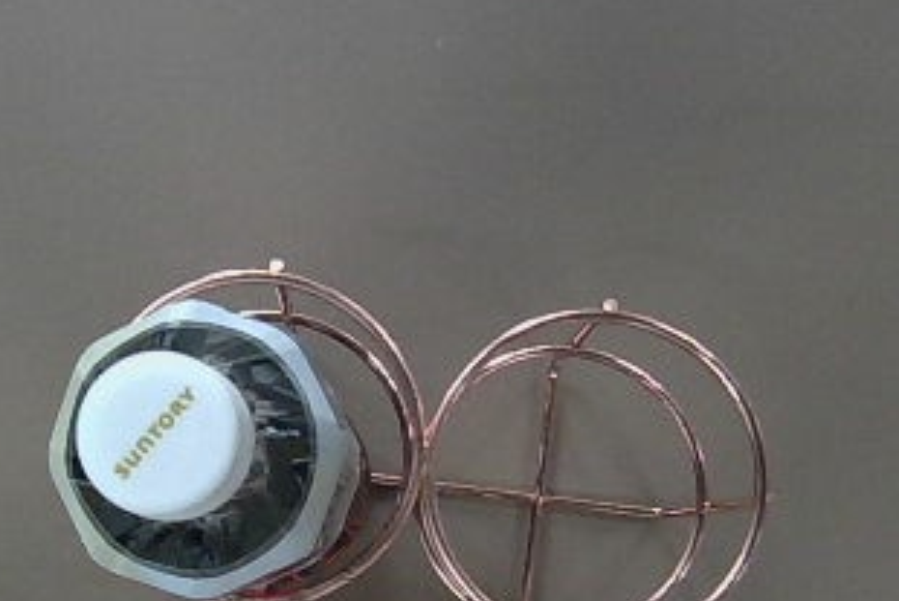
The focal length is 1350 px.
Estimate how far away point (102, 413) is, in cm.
23.9
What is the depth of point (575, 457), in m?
0.453
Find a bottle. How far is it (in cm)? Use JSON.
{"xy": [204, 460], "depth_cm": 23.7}
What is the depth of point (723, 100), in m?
0.459
